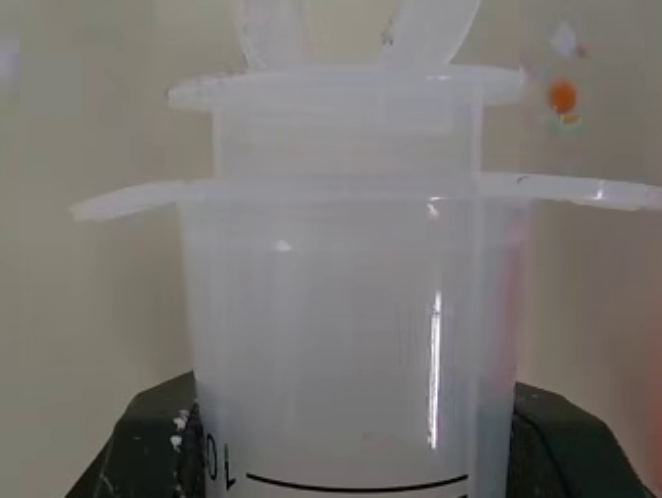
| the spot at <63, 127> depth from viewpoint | 4.0 inches. |
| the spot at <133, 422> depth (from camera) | 3.2 inches. |
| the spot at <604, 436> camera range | 3.1 inches. |
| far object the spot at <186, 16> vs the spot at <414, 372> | The spot at <186, 16>. |
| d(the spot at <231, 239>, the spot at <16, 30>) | 1.9 inches. |
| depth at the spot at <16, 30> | 4.0 inches. |
